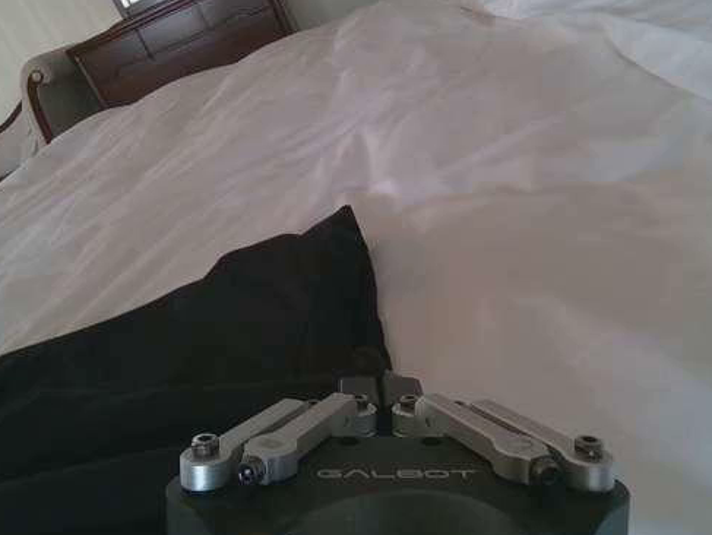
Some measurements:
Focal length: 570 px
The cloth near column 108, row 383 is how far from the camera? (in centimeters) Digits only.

35.0

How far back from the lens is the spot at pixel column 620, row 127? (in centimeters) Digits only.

37.9

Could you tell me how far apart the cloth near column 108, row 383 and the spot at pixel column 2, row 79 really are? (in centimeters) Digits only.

388.1

